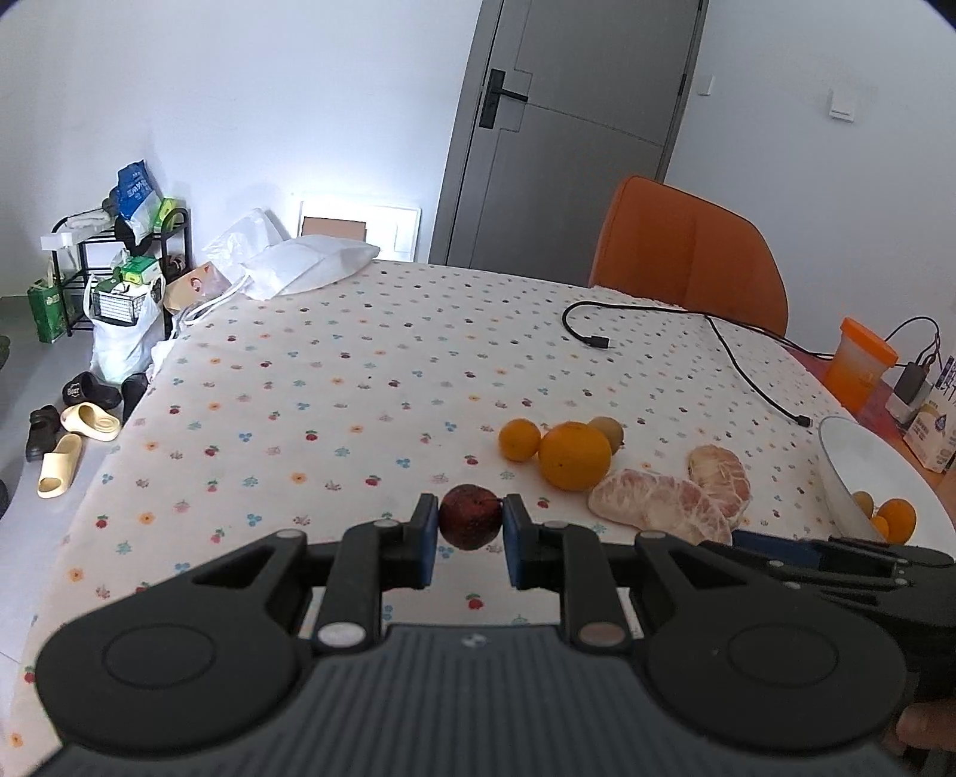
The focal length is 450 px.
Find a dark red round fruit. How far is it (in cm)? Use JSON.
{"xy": [469, 517], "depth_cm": 13.3}
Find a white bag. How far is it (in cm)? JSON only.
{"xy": [310, 262], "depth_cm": 36.5}
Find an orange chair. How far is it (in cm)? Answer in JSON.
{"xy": [688, 251], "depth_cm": 76.5}
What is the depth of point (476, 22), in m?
1.17
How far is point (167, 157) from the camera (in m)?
1.24
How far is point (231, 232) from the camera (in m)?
1.30
